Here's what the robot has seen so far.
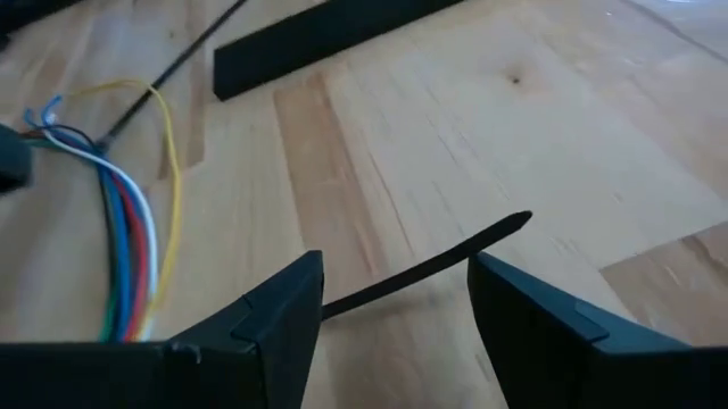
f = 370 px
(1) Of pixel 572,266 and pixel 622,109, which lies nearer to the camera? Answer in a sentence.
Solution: Between pixel 572,266 and pixel 622,109, the lens is nearest to pixel 572,266.
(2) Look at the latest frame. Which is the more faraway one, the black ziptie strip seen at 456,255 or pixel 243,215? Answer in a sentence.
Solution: Of the black ziptie strip seen at 456,255 and pixel 243,215, the one sitting further away is pixel 243,215.
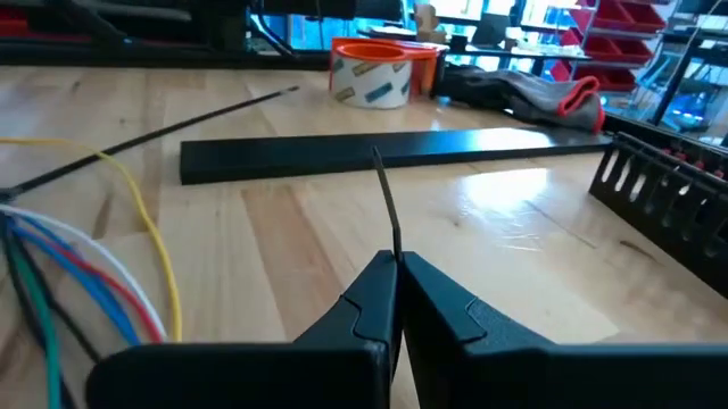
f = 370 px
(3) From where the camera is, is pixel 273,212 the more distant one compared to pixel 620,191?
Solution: No.
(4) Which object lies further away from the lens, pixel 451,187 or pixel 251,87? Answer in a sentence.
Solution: Depth comparison of pixel 451,187 and pixel 251,87: the farther is pixel 251,87.
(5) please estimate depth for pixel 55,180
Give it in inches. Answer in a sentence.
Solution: Pixel 55,180 is at a depth of 8.4 inches.
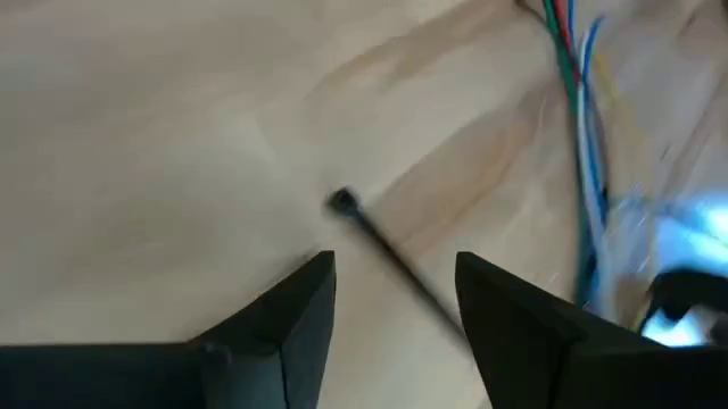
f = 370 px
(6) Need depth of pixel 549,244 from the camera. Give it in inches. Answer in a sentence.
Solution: Pixel 549,244 sits 6.8 inches from the camera.
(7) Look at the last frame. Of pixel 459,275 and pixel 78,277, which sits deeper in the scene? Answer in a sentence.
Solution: Checking pixel 459,275 against pixel 78,277, the farther from the camera turns out to be pixel 459,275.
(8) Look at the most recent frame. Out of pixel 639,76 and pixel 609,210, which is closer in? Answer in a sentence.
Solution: Comparing pixel 639,76 with pixel 609,210, the nearer to the camera is pixel 609,210.
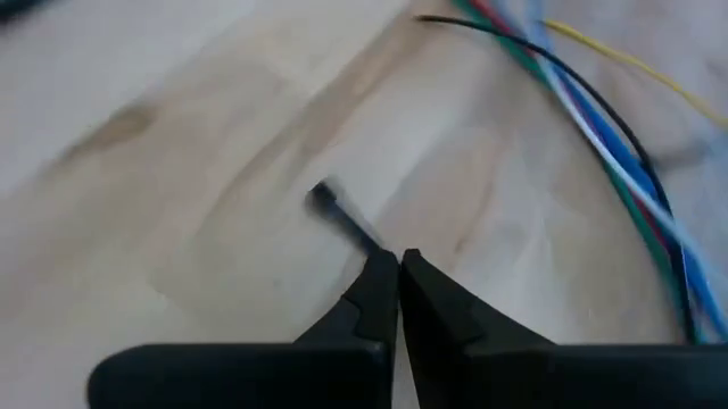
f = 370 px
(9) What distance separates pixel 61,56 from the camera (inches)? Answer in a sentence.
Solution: From the lens, pixel 61,56 is about 4.4 inches away.
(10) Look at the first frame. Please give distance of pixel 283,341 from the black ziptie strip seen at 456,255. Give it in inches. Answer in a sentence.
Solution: Pixel 283,341 and the black ziptie strip seen at 456,255 are 2.9 inches apart.
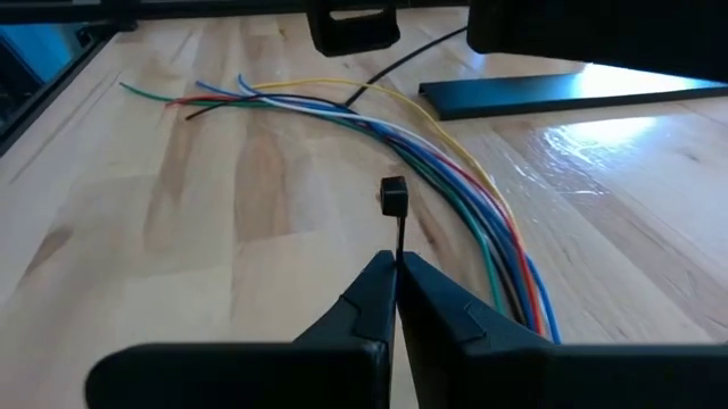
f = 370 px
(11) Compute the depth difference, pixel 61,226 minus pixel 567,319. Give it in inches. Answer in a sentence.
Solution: Pixel 61,226 is more remote from the camera than pixel 567,319 by 1.4 inches.
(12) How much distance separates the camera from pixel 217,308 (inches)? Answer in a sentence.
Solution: The image puts pixel 217,308 at a depth of 5.8 inches.
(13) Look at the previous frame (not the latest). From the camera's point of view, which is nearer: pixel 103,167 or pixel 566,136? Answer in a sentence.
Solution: Between pixel 103,167 and pixel 566,136, the one closer to the camera is pixel 103,167.
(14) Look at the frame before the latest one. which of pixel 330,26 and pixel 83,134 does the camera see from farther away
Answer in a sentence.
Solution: Of pixel 330,26 and pixel 83,134, the one sitting further away is pixel 330,26.
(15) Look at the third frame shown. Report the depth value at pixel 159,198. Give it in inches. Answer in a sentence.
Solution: Pixel 159,198 appears at a camera distance of 3.6 inches.
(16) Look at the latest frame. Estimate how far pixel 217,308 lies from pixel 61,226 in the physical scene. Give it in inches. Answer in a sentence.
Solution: The straight-line distance between pixel 61,226 and pixel 217,308 is 4.0 inches.
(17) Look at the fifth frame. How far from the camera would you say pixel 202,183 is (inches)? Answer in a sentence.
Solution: The depth at pixel 202,183 is 8.2 inches.
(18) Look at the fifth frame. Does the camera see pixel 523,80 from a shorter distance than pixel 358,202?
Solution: No.
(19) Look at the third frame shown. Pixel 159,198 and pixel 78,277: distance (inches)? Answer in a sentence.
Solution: The straight-line distance between pixel 159,198 and pixel 78,277 is 1.0 inches.
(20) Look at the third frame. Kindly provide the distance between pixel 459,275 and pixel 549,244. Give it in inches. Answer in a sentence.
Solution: In the real scene, pixel 459,275 and pixel 549,244 are separated by 3.6 inches, point to point.
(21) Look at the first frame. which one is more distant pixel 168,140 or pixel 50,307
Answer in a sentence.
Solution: Depth comparison of pixel 168,140 and pixel 50,307: the farther is pixel 168,140.
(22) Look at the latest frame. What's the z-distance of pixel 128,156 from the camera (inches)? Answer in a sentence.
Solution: Pixel 128,156 sits 9.1 inches from the camera.
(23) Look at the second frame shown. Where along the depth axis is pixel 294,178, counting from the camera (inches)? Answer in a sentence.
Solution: The depth of pixel 294,178 is 9.7 inches.
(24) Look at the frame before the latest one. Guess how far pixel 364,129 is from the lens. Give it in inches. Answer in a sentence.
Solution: Pixel 364,129 appears at a camera distance of 4.8 inches.
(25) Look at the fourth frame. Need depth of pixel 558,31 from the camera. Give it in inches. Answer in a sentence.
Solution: From the lens, pixel 558,31 is about 6.4 inches away.
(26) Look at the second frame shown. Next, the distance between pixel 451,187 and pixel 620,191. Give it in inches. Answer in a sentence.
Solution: Taking depth into account, pixel 451,187 and pixel 620,191 are 4.4 inches apart.
